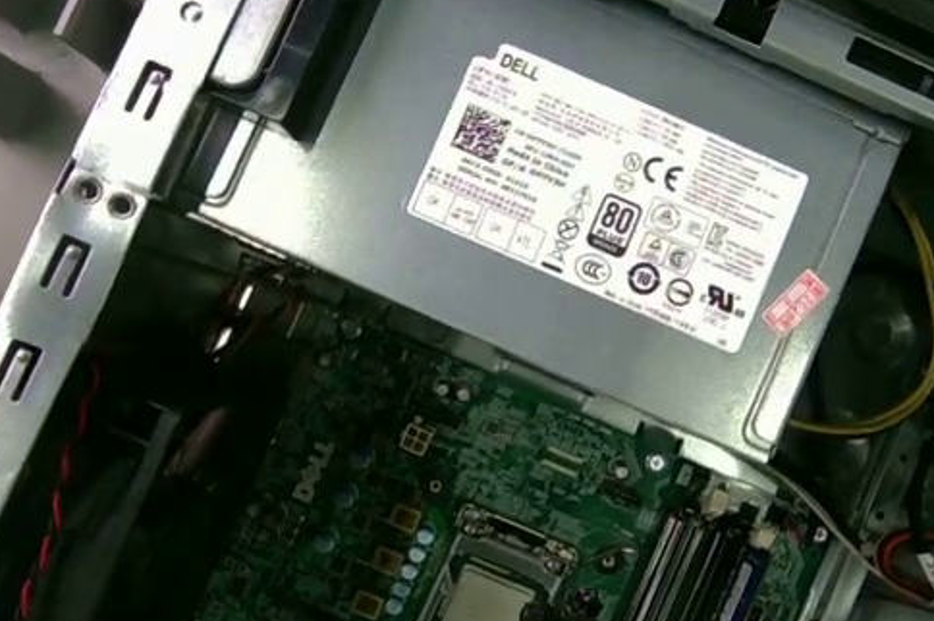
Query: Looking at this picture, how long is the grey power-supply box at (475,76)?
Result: about 115 mm
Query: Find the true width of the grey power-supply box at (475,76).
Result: about 79 mm
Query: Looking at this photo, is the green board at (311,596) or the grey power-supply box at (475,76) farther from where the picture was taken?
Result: the green board
